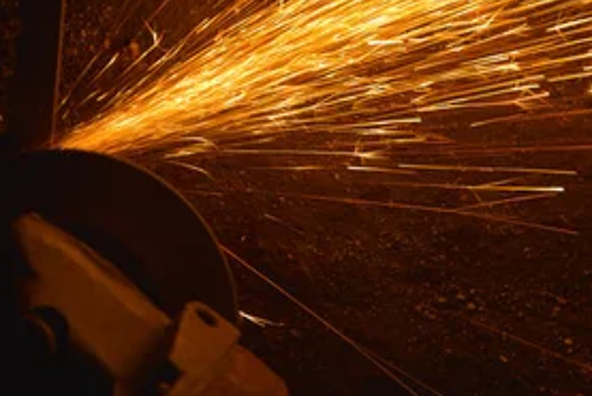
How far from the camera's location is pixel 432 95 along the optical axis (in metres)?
2.73

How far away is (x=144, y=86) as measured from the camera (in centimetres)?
268

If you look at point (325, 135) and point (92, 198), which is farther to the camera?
point (325, 135)

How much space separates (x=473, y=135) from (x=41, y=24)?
3.78 feet

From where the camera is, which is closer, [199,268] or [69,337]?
[69,337]

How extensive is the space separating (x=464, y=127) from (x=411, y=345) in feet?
1.96

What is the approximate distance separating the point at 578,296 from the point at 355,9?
0.97 metres

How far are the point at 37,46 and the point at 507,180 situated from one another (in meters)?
1.27

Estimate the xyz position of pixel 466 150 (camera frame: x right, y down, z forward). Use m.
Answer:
(0.45, -0.12, 2.74)

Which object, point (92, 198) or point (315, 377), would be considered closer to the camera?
point (92, 198)

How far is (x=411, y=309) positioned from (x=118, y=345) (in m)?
1.32

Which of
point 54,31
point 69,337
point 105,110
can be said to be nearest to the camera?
point 69,337

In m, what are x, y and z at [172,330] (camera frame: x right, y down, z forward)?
(-0.19, 0.20, 1.59)

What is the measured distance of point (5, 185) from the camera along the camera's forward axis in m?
1.90

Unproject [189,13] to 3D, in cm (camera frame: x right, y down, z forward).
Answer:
(-28, -48, 268)

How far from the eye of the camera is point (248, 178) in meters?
2.71

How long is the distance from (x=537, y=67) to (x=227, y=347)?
4.85 ft

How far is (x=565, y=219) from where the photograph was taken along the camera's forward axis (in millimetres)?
2775

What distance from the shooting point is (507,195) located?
2770 millimetres

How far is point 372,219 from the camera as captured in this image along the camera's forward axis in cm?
275

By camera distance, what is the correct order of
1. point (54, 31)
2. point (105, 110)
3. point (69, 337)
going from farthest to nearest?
point (105, 110) > point (54, 31) > point (69, 337)

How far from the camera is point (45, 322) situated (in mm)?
1558

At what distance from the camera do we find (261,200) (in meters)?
2.72
